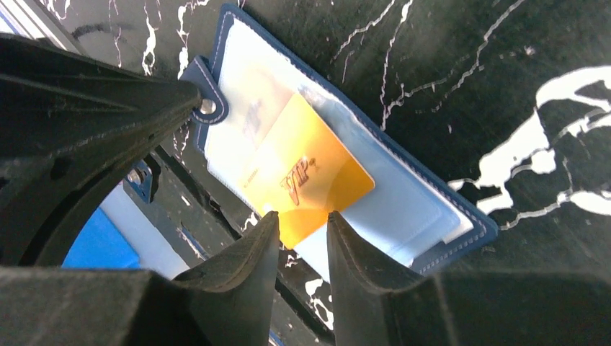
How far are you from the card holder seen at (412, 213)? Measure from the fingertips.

2.2 in

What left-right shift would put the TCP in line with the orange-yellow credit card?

right: 0.3 in

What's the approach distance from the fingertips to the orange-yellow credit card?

0.7 in

